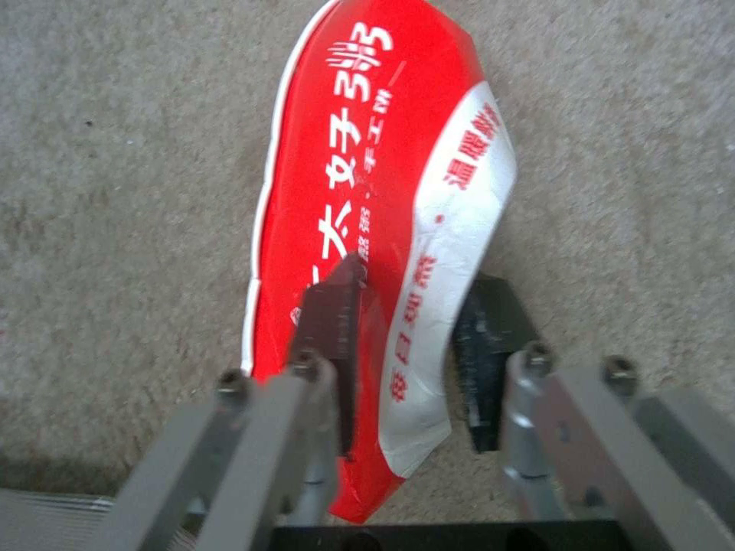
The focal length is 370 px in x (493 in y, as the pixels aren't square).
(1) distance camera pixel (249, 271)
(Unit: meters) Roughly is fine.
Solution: 0.19
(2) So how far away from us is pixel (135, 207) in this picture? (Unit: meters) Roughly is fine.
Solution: 0.20
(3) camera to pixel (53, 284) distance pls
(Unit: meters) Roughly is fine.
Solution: 0.20
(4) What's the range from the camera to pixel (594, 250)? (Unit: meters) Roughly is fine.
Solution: 0.19
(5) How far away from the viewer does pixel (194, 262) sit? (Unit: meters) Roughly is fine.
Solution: 0.20
